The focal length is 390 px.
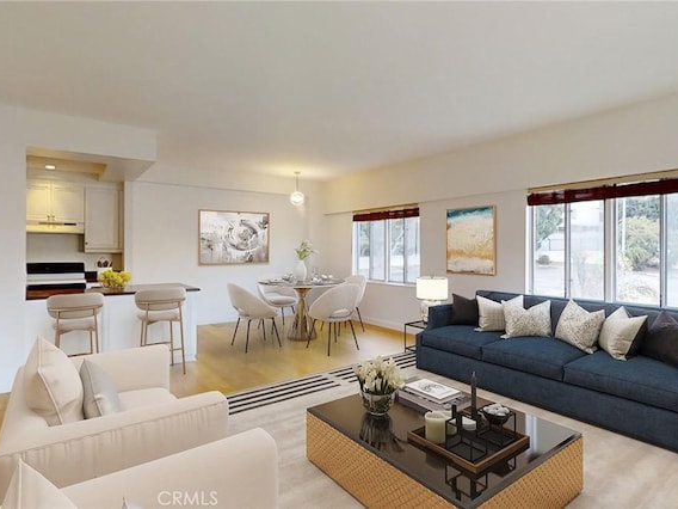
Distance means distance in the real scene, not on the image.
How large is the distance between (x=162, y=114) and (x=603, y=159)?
4.45 meters

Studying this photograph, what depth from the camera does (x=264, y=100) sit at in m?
3.61

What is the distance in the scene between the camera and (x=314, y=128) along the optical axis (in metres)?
4.41

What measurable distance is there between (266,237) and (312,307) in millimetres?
2791

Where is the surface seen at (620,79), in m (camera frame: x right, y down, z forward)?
(2.25, -1.40, 3.20)

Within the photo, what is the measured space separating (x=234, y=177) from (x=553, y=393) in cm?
575

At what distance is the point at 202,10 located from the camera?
224 centimetres

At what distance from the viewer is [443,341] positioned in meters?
4.03

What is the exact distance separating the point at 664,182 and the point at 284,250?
5.68 metres

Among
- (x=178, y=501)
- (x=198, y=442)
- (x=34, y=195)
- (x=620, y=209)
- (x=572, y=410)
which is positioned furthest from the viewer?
(x=34, y=195)

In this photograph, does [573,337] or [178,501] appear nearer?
[178,501]

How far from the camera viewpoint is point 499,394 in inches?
139

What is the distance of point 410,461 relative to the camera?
1.88m

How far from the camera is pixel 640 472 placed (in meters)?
2.36

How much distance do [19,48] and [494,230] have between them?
16.1 feet

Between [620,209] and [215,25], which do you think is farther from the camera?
[620,209]

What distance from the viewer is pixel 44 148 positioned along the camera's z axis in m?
3.93

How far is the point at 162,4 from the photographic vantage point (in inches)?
85.7

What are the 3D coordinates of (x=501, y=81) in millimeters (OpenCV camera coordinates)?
(1316, -1395, 3221)

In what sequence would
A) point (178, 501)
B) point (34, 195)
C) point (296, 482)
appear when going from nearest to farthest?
point (178, 501), point (296, 482), point (34, 195)

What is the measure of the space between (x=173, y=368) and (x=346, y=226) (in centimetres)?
412

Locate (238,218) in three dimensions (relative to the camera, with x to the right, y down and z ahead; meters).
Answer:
(-1.83, -0.66, 7.12)
